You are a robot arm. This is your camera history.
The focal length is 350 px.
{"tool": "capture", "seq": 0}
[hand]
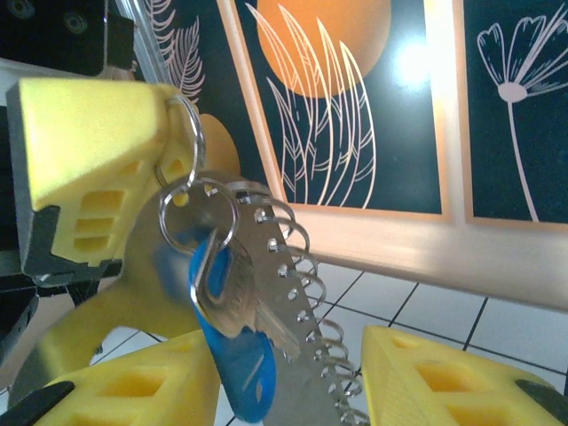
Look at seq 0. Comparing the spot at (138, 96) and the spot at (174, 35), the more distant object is the spot at (174, 35).
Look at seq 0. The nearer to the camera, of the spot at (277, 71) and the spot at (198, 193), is the spot at (198, 193).
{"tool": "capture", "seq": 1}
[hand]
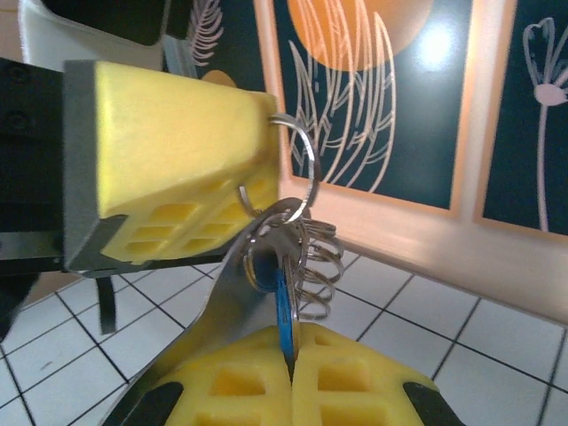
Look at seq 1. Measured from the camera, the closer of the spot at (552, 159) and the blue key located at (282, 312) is the blue key located at (282, 312).
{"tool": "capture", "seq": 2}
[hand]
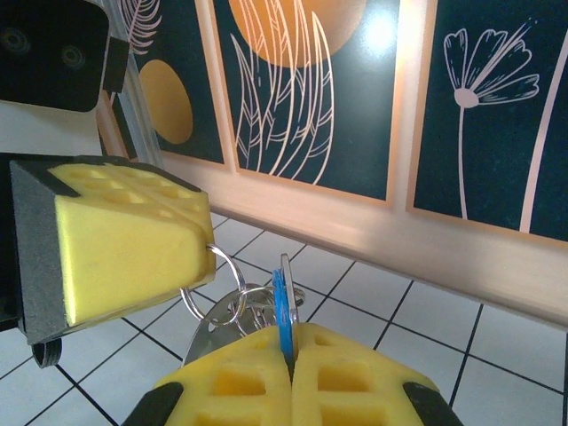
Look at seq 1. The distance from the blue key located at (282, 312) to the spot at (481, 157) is forty-six centimetres.
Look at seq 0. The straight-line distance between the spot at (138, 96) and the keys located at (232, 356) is seven centimetres.
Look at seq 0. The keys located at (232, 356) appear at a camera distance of eight centimetres.
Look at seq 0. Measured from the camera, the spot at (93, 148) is eight centimetres away.
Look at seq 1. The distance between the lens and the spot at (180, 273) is sixty-five centimetres.
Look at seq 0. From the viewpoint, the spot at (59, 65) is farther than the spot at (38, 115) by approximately six centimetres.
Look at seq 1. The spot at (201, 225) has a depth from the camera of nine centimetres.
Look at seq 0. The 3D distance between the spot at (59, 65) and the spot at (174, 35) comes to sixty-seven centimetres.
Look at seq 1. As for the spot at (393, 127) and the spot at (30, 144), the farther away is the spot at (393, 127).
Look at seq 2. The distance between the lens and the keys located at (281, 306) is eight centimetres.
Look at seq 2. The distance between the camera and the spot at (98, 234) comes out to nine centimetres.
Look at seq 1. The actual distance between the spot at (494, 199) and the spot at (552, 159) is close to eight centimetres.
